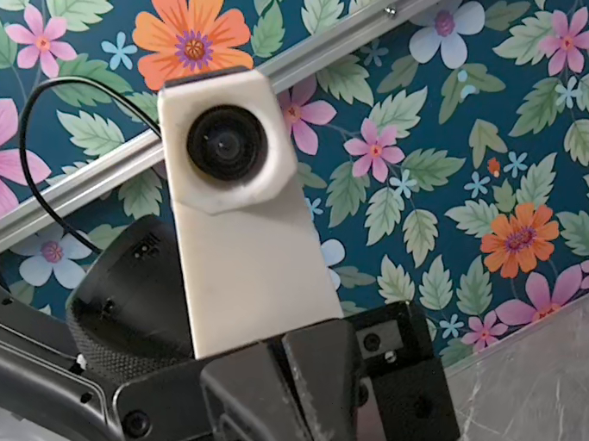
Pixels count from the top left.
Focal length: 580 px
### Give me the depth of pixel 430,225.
0.722 meters

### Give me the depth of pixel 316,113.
0.675 meters

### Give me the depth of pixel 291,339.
0.163 meters

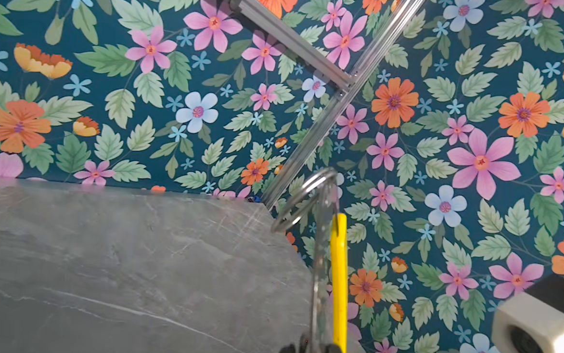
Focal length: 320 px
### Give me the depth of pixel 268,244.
0.798 meters

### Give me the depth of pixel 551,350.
0.134 meters

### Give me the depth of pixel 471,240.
0.655 meters

